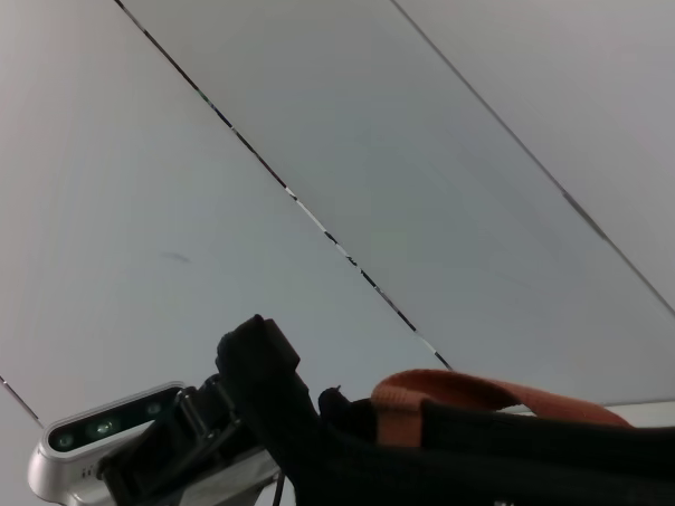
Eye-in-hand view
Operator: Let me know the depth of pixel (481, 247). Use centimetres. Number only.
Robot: 65.6
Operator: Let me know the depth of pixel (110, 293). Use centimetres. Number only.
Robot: 80.6
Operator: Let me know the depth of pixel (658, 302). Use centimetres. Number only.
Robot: 53.7
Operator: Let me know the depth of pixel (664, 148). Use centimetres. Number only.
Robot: 43.9
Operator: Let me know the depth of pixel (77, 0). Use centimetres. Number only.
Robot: 87.2
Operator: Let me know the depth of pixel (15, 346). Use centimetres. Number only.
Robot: 77.2
